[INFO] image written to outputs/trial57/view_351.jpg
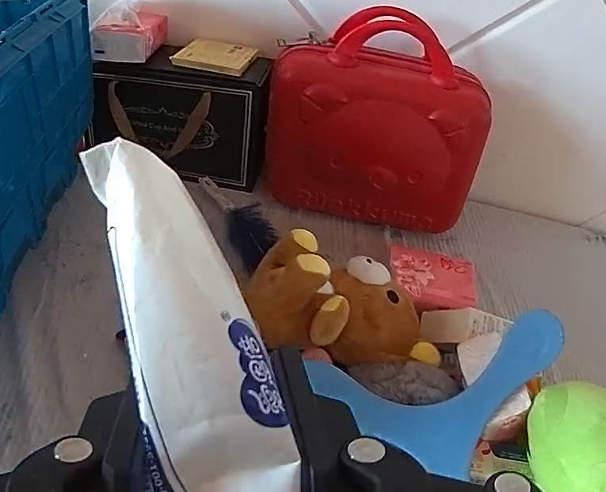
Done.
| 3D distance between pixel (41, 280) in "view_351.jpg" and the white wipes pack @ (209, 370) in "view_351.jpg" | 55.6 cm |
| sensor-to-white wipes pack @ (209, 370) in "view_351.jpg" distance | 8.9 cm |
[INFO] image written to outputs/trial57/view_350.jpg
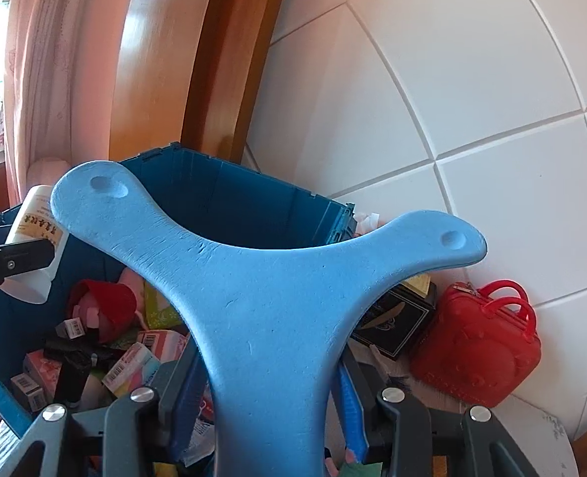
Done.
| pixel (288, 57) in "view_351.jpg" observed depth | 59.2 cm |
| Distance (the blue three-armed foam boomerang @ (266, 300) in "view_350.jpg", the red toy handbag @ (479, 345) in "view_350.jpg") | 59.8 cm |
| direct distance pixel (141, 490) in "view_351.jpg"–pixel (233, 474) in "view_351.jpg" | 1.6 cm |
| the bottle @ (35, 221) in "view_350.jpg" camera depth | 14.8 cm |
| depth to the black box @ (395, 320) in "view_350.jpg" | 63.0 cm |
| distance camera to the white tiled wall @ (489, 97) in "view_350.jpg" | 49.8 cm |
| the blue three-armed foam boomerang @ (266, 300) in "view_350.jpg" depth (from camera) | 11.4 cm |
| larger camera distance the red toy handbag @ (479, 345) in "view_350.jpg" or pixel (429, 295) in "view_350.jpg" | Pixel (429, 295) in "view_350.jpg" |
